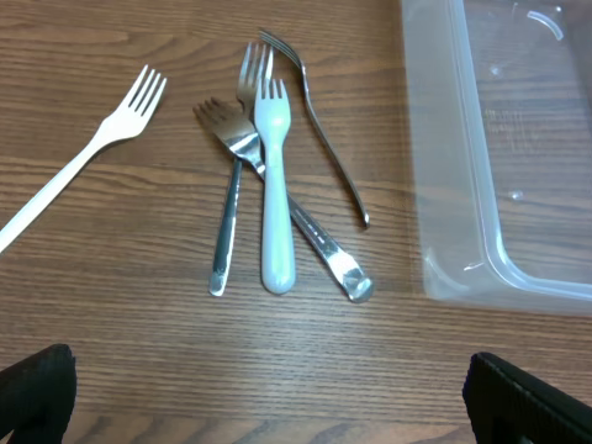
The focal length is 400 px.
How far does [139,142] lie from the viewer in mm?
287

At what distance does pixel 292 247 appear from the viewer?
0.27m

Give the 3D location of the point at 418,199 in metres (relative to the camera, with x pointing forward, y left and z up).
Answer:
(0.304, -0.091, 0.017)

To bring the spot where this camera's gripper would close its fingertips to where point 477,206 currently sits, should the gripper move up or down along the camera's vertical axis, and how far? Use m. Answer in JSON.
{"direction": "up", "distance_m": 0.041}

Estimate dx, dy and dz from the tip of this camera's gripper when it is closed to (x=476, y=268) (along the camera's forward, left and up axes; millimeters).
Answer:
(112, -98, 11)

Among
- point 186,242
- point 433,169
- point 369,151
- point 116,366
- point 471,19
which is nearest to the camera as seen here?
point 116,366

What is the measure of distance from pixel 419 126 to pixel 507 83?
11.0cm

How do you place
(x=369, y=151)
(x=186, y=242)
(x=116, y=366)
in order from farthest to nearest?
(x=369, y=151) → (x=186, y=242) → (x=116, y=366)

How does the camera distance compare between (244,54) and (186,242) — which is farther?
(244,54)

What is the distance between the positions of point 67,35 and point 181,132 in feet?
0.43

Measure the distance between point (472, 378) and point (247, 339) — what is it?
0.574 ft

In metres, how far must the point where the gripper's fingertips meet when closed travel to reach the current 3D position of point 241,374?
0.16

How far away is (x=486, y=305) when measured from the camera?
0.910ft

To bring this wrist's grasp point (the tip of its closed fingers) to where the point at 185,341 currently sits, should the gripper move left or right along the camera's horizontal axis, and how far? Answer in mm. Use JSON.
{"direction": "left", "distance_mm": 62}

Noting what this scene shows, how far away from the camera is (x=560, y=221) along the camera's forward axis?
316mm

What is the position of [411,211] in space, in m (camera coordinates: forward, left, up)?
(0.301, -0.084, 0.008)

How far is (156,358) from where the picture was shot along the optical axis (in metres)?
0.24

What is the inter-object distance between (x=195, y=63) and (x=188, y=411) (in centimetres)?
25.6

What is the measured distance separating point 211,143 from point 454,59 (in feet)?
0.56

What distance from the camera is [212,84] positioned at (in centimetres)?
31.5

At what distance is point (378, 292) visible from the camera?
10.80 inches

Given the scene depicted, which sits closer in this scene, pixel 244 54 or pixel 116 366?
pixel 116 366

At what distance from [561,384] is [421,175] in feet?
0.55

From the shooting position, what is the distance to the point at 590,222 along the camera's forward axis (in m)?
0.32

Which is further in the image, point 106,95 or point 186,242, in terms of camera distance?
point 106,95

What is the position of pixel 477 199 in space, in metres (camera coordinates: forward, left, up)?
(0.201, -0.089, 0.011)

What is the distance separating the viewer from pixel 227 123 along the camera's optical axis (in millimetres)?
289
